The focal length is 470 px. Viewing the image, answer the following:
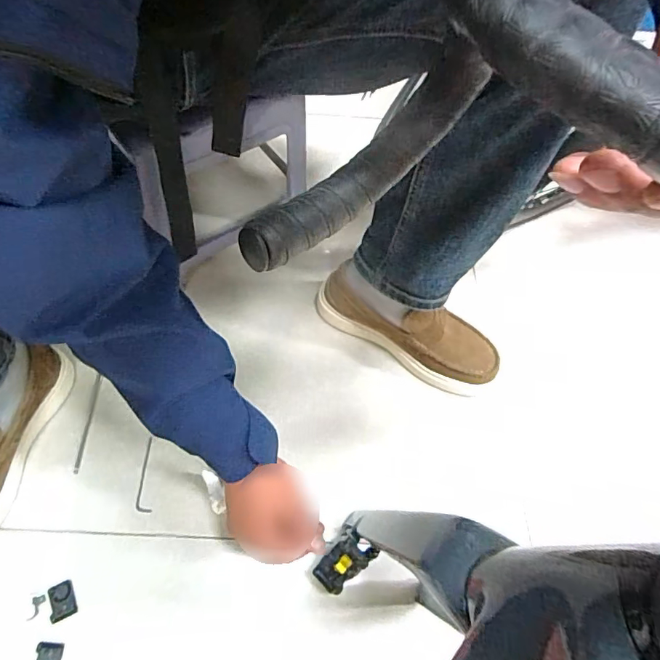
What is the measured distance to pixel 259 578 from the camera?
23.71 inches

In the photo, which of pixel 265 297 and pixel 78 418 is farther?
pixel 265 297

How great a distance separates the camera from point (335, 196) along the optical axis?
262 millimetres

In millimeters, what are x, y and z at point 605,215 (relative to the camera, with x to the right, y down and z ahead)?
(468, -201, 862)

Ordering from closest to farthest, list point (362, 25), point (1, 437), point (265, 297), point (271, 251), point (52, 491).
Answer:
1. point (271, 251)
2. point (362, 25)
3. point (1, 437)
4. point (52, 491)
5. point (265, 297)

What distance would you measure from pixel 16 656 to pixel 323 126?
0.902m

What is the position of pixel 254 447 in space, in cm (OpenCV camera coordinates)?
(-7.4, 11.1, 45.6)

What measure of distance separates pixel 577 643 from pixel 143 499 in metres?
0.537

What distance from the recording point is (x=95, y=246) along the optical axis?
0.329 metres

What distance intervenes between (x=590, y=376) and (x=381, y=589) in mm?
516

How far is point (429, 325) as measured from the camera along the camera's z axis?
2.155 ft

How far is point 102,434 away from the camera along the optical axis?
605 mm

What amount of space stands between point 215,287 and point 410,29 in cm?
43.1

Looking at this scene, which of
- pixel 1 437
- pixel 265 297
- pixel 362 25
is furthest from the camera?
pixel 265 297

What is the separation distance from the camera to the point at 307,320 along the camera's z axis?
2.383ft

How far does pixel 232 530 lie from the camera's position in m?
0.497

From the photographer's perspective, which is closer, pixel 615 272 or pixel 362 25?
pixel 362 25

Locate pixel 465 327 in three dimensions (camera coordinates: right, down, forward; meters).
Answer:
(0.190, -0.007, 0.704)

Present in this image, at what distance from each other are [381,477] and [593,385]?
43.9 cm

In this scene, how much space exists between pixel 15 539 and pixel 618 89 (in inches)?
28.67

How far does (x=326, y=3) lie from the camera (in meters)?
0.399

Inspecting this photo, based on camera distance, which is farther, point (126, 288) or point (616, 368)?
point (616, 368)

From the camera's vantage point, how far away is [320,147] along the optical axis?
889mm
